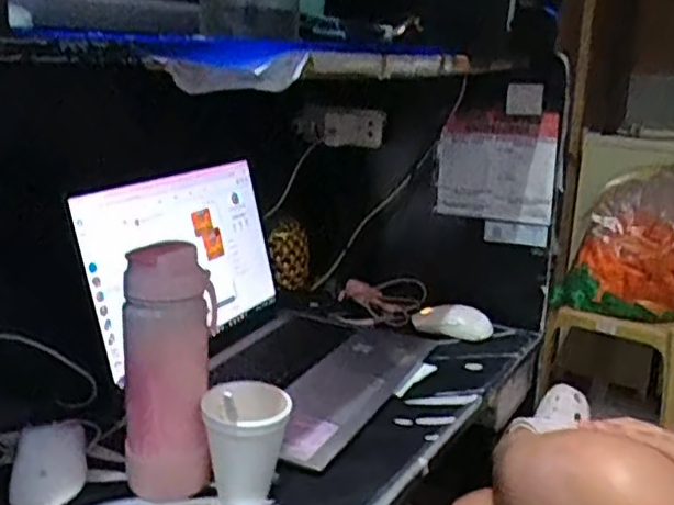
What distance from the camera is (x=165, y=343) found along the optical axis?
24.37 inches

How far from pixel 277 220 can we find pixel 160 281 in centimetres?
53.6

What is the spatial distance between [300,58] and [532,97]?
60.8 centimetres

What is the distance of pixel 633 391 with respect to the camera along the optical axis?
2091mm

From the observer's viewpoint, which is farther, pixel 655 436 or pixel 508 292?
pixel 508 292

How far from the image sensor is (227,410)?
0.59m

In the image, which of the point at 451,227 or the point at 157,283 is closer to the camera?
the point at 157,283

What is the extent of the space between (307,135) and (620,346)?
115.8cm

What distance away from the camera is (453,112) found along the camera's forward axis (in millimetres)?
1095

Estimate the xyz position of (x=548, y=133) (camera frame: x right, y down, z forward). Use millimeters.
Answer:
(296, -167, 1001)

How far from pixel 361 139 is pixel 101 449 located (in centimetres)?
64.3

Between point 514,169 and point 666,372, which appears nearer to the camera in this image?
point 514,169

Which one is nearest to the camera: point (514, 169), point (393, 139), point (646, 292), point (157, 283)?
point (157, 283)

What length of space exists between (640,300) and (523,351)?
0.99 m

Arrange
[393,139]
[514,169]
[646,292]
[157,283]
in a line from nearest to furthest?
[157,283] → [514,169] → [393,139] → [646,292]

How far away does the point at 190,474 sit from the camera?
63.9 centimetres

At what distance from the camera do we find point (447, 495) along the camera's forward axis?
982 millimetres

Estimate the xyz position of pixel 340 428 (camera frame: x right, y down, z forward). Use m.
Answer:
(0.004, 0.185, 0.749)

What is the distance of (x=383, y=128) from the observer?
1.14 meters

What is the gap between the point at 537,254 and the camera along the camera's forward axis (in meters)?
1.06

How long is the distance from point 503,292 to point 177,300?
2.382 ft

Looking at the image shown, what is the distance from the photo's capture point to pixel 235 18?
24.85 inches

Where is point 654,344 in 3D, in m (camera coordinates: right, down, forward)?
(0.814, 0.235, 1.830)
